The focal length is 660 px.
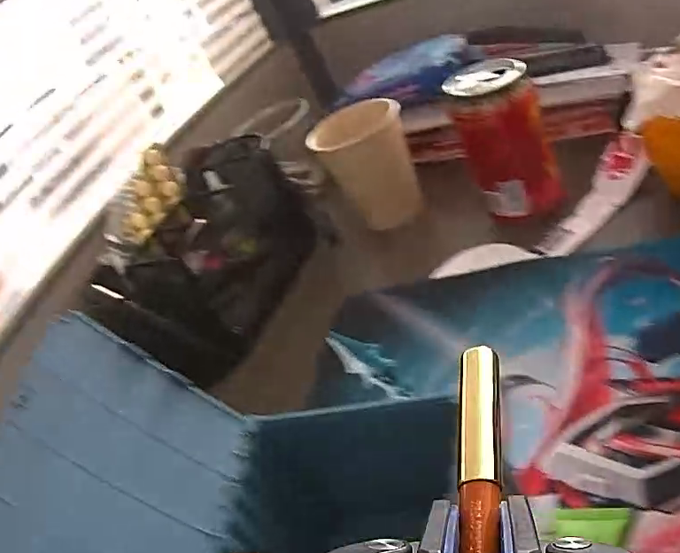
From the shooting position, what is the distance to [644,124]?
0.367 metres

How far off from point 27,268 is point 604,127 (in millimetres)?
478

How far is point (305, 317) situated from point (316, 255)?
0.078 m

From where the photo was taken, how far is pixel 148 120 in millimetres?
568

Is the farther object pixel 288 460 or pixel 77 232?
pixel 77 232

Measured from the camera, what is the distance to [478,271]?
1.464 feet

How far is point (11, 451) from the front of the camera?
226 millimetres

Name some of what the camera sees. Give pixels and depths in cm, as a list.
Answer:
- orange-and-gold pen (479, 451): 12.7 cm
- blue crate (149, 451): 25.7 cm

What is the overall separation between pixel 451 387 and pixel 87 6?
440 millimetres

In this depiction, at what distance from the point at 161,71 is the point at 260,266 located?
0.217 metres

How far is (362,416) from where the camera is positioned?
0.270 m

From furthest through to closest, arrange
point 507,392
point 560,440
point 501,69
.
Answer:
1. point 501,69
2. point 507,392
3. point 560,440

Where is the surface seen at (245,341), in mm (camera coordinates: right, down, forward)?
(-75, 49, 510)

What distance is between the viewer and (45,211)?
0.485 metres

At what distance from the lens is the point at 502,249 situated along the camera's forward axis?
1.491 ft

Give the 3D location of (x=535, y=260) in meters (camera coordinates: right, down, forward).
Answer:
(0.131, -0.012, 0.428)

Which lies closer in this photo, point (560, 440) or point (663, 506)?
point (663, 506)

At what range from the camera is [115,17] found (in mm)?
534
